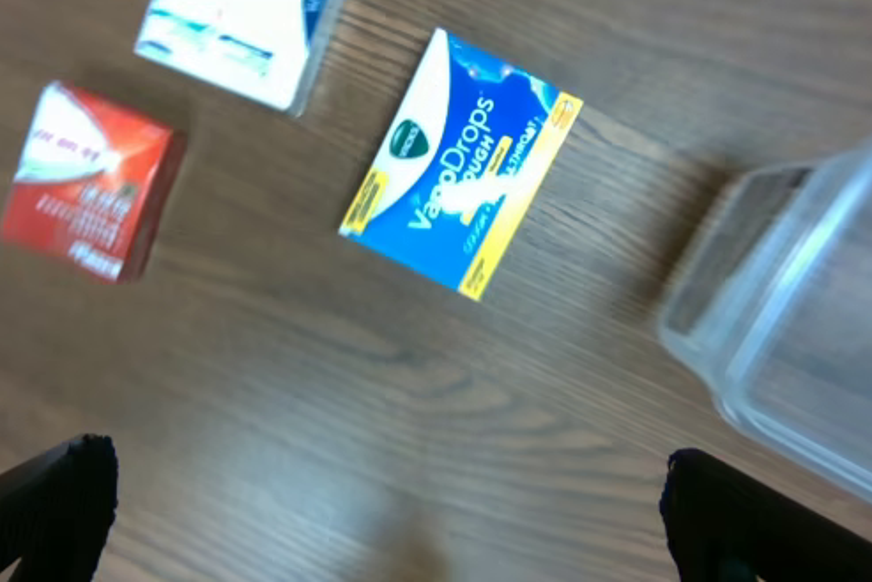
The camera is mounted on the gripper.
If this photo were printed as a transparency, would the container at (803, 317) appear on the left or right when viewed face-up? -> right
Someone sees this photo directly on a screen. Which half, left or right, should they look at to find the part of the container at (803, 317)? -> right
